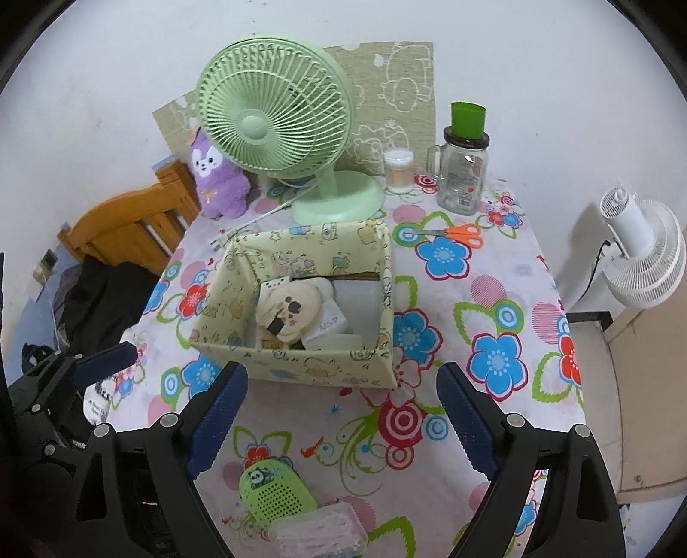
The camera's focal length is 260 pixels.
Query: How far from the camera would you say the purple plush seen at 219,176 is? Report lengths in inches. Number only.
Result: 17.5
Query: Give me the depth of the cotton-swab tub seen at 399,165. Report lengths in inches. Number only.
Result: 16.3
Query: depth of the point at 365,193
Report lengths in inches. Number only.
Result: 17.5
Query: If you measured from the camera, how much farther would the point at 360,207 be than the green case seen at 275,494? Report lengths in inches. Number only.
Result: 8.6
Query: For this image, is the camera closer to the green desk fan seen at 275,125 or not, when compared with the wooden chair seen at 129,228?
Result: Yes
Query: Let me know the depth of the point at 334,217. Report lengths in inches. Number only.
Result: 16.9
